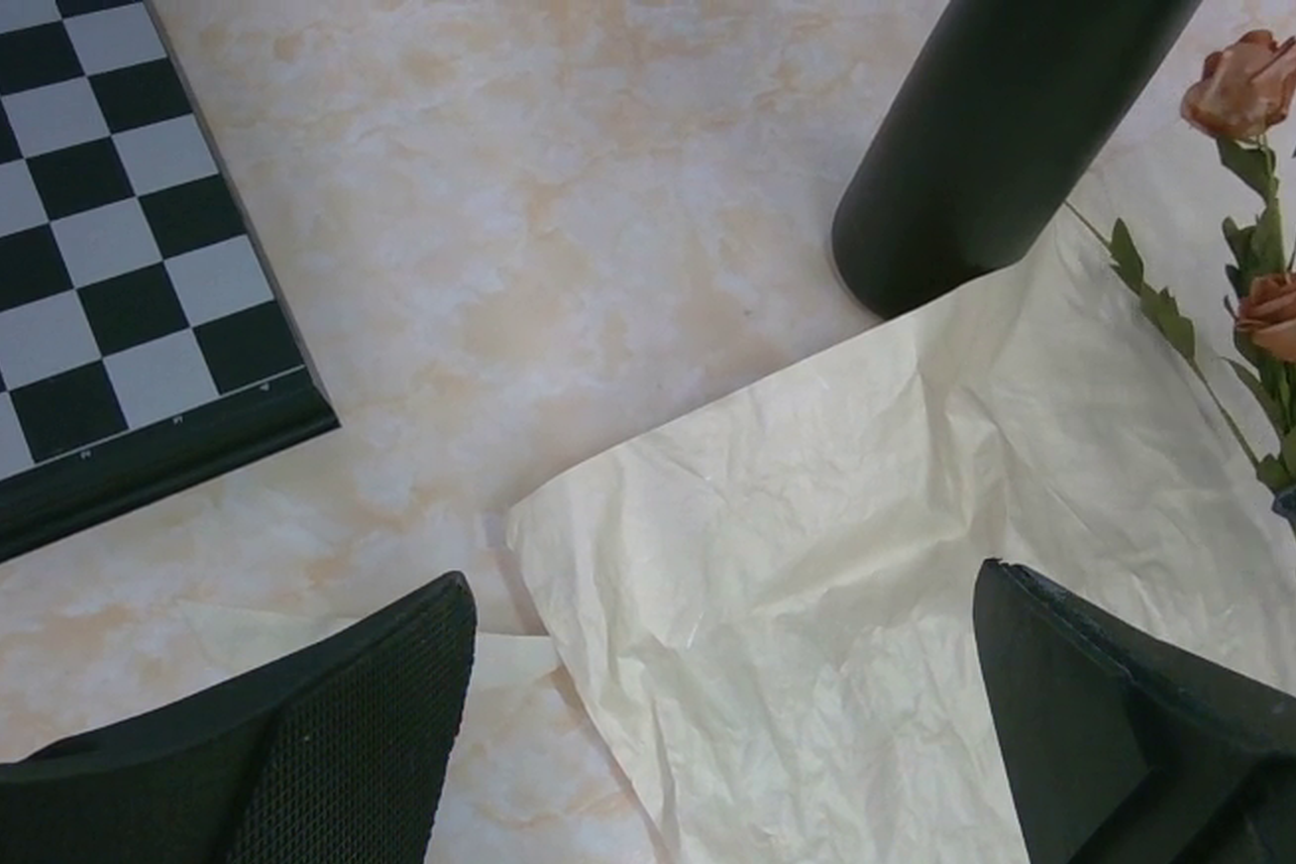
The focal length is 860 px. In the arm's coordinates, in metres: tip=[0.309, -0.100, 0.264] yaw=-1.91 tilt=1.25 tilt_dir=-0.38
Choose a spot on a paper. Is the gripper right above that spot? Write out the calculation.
Paper: at (754, 553)
Spot straight below the gripper: (656, 725)
Gap right in the image ≈ 0.041 m
Gap up in the image ≈ 0.076 m
Image right, in the arm's axes = (cos(yaw), sin(yaw)) = (cos(-1.91), sin(-1.91)) = (-0.333, -0.943)
Image up, in the arm's axes = (-sin(yaw), cos(yaw)) = (0.943, -0.333)
Move = gap right * image right + gap up * image up = 0.041 * (-0.333, -0.943) + 0.076 * (0.943, -0.333) = (0.058, -0.064) m
Goal = tip + move = (0.309, -0.100) + (0.058, -0.064) = (0.367, -0.164) m
Length of the move = sqrt(0.058^2 + (-0.064)^2) = 0.086 m
Lined up (within 0.02 m)? 0.086 >= 0.02, so no
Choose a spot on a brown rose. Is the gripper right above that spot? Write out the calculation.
Brown rose: at (1237, 100)
Spot straight below the gripper: (656, 725)
Gap right in the image ≈ 0.255 m
Gap up in the image ≈ 0.276 m
Image right, in the arm's axes = (cos(yaw), sin(yaw)) = (cos(-1.91), sin(-1.91)) = (-0.333, -0.943)
Image up, in the arm's axes = (-sin(yaw), cos(yaw)) = (0.943, -0.333)
Move = gap right * image right + gap up * image up = 0.255 * (-0.333, -0.943) + 0.276 * (0.943, -0.333) = (0.175, -0.332) m
Goal = tip + move = (0.309, -0.100) + (0.175, -0.332) = (0.484, -0.432) m
Length of the move = sqrt(0.175^2 + (-0.332)^2) = 0.375 m
Lined up (within 0.02 m)? 0.375 >= 0.02, so no
